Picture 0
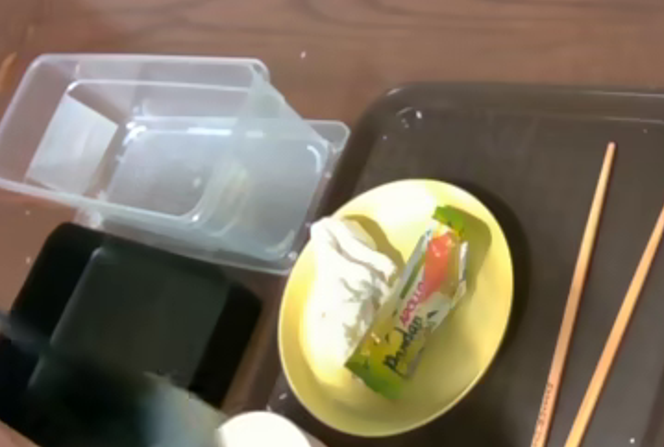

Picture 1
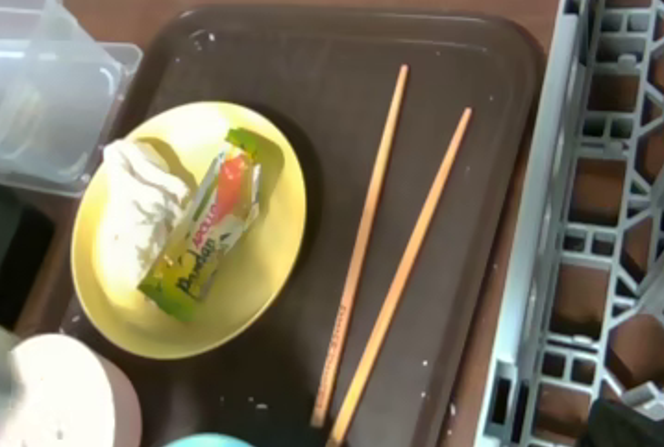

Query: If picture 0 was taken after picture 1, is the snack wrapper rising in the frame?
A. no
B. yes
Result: A
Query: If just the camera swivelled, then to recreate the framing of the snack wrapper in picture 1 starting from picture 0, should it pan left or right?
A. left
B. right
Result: B
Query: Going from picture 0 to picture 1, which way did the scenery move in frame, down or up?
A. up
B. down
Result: A
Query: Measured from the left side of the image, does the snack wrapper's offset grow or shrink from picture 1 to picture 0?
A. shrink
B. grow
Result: B
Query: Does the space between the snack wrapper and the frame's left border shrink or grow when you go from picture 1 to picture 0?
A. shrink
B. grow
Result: B
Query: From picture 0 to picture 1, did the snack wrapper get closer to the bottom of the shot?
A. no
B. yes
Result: A
